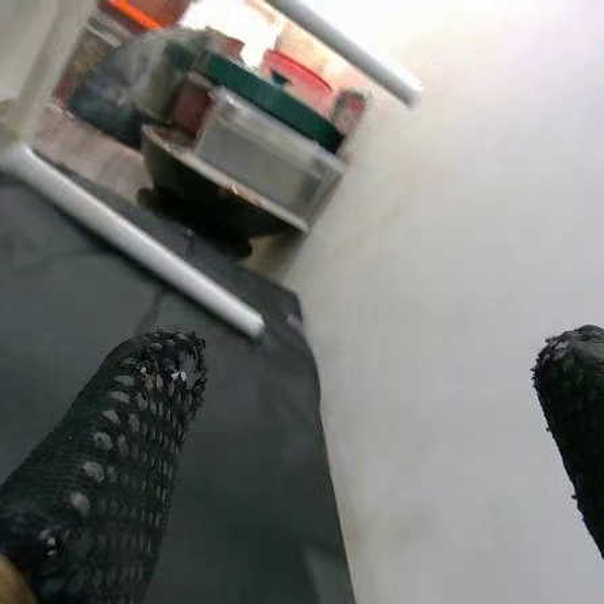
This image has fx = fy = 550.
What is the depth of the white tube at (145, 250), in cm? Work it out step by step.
Physical span ≈ 37.5 cm
Endpoints: (6, 150), (260, 332)
Span in pixels = √((260 − 6)² + (332 − 150)²) = 312 px
Distance = focal length × physical span ÷ span in pixels = 550 × 37.5 ÷ 312 = 66.1 cm
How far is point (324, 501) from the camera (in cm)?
48.9
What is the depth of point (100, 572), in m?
0.061
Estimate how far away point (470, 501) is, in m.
0.440
